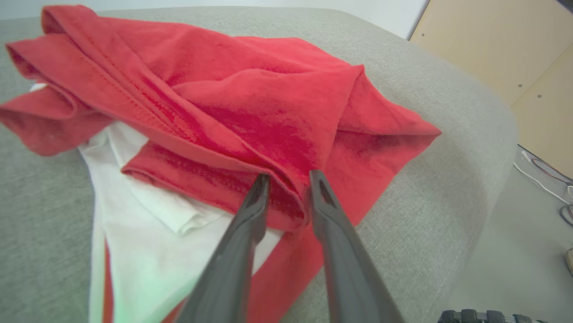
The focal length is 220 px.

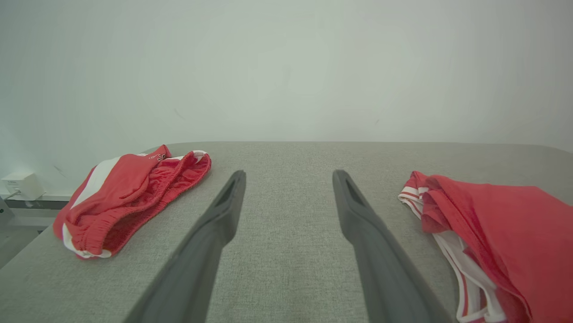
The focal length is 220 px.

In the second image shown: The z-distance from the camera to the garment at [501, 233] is 20.0 cm.
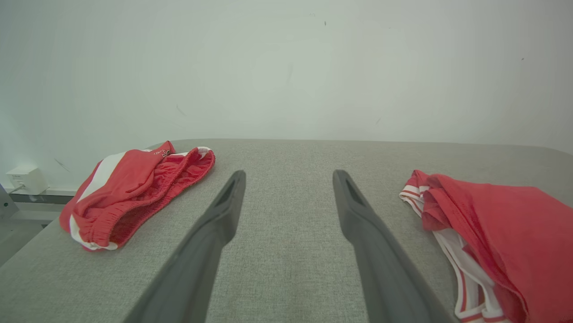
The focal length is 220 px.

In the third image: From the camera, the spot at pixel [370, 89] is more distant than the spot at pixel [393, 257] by 53.7 cm.
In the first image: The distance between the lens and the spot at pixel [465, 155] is 21.0 cm.
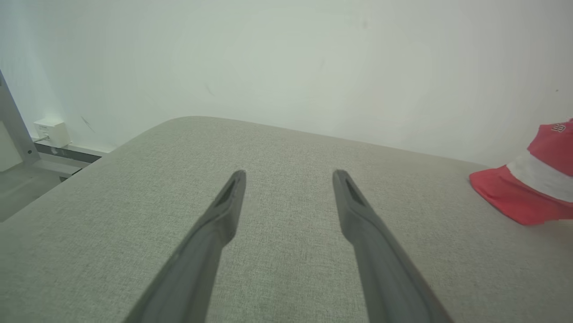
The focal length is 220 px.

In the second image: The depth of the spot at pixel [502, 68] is 57.3 cm.
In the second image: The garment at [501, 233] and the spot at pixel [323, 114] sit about 48.9 cm from each other.
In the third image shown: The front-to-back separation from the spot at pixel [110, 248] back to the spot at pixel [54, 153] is 46.1 cm.
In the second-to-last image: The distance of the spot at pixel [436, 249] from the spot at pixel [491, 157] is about 34.1 cm.
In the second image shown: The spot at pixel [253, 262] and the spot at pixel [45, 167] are 91.2 cm apart.
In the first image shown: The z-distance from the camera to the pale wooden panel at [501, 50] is 90.2 cm.
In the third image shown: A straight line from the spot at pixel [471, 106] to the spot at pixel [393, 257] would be 79.0 cm long.
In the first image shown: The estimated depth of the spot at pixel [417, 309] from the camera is 11.0 cm.
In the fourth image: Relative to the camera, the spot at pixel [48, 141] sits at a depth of 73.2 cm.
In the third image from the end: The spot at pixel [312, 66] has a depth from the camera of 56.6 cm.
